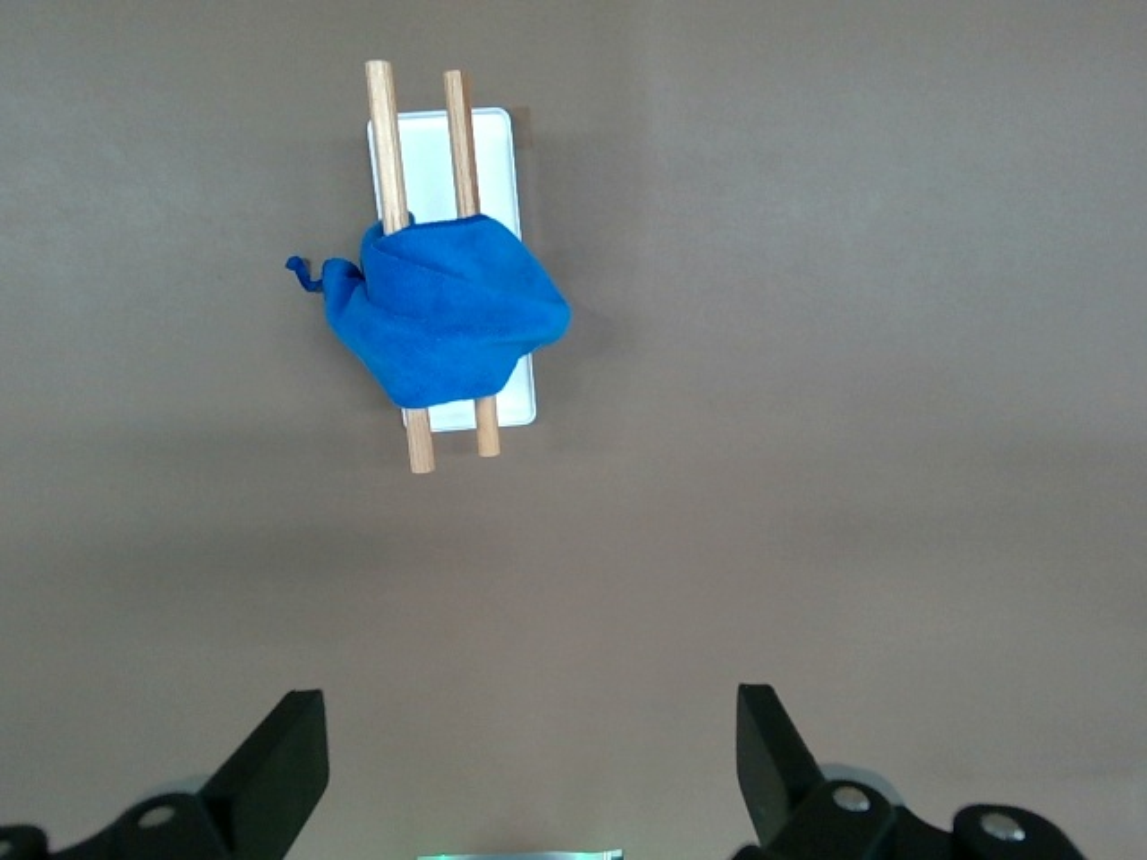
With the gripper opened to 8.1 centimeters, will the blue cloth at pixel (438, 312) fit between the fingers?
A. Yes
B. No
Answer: B.
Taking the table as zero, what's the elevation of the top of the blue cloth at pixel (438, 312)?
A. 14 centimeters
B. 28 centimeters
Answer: A.
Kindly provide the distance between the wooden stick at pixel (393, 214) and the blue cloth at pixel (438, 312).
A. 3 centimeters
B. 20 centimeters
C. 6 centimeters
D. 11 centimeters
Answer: C.
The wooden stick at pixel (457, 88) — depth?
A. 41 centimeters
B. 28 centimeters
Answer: A.
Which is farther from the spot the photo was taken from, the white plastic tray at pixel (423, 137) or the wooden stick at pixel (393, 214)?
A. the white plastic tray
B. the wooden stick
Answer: A.
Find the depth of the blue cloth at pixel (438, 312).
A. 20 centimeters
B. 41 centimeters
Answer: B.
